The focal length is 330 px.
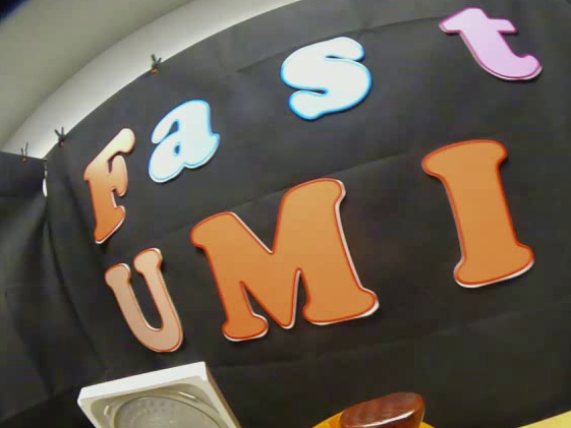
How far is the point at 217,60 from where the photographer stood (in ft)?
2.656

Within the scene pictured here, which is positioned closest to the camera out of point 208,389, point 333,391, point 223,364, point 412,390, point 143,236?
point 208,389

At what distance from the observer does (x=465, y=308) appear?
0.519m

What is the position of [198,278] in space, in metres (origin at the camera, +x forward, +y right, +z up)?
(0.738, -0.209, -0.161)

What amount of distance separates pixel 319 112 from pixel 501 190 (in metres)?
0.414

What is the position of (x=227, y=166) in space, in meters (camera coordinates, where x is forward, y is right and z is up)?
(0.736, -0.136, 0.126)

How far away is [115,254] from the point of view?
34.82 inches

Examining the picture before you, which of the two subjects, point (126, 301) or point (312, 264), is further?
point (126, 301)

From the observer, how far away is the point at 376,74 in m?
0.637

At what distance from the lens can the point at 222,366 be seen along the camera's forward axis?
2.338ft

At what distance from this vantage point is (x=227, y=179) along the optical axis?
0.731 m

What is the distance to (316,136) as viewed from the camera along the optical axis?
2.182 ft

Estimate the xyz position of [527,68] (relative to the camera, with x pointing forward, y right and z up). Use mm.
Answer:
(512, 493, 412)

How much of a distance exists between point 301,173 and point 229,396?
2.099 feet

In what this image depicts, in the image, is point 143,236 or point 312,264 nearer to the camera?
point 312,264

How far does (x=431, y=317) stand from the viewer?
0.542 metres

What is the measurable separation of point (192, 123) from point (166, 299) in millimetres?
510

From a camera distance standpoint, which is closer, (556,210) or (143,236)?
(556,210)

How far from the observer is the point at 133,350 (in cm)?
87.8

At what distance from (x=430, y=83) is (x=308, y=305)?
0.586 meters

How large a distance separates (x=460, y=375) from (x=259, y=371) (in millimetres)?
452

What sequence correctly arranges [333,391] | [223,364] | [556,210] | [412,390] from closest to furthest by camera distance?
[556,210] < [412,390] < [333,391] < [223,364]

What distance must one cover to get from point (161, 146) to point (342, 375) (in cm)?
78.9
